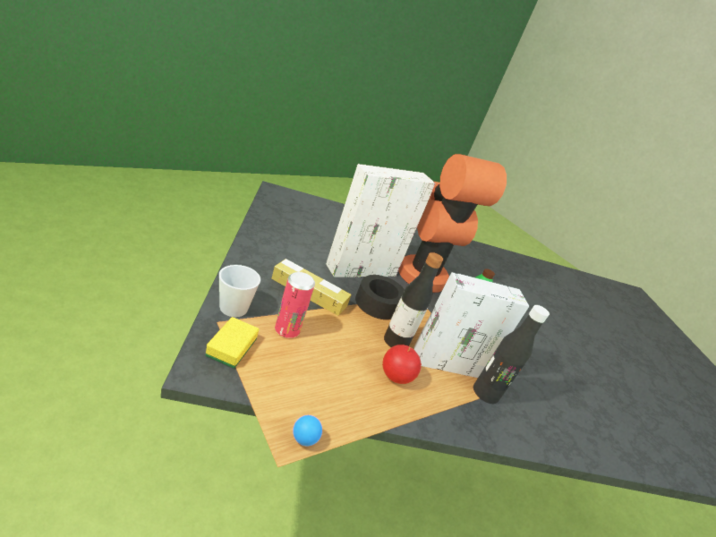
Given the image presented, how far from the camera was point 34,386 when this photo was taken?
160.9 cm

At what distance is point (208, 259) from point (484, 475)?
1.825 meters

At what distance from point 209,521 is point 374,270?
990 millimetres

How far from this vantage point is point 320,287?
3.297 ft

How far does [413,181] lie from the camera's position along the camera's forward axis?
104.5 centimetres

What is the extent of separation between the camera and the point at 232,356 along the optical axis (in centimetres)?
77.3

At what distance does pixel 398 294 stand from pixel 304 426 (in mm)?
462

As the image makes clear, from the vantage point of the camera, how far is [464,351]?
0.924m

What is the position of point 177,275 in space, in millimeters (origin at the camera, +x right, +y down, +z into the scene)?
(-966, 36, 2355)

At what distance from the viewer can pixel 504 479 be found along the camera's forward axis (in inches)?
74.85

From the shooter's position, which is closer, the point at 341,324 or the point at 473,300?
the point at 473,300

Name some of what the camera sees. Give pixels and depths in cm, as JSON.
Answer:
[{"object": "box", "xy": [378, 221], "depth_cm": 107.6}, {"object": "bottle", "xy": [413, 304], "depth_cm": 90.0}, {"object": "ball", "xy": [307, 430], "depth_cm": 67.8}, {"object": "can", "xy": [294, 304], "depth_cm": 84.1}]

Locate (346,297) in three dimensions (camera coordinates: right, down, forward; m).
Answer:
(-0.026, 0.066, 1.004)

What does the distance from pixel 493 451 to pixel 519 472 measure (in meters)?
1.362

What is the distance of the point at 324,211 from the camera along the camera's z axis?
4.683 feet

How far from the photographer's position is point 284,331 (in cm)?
87.8

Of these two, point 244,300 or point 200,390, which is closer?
point 200,390

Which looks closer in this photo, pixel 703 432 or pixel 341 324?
pixel 341 324
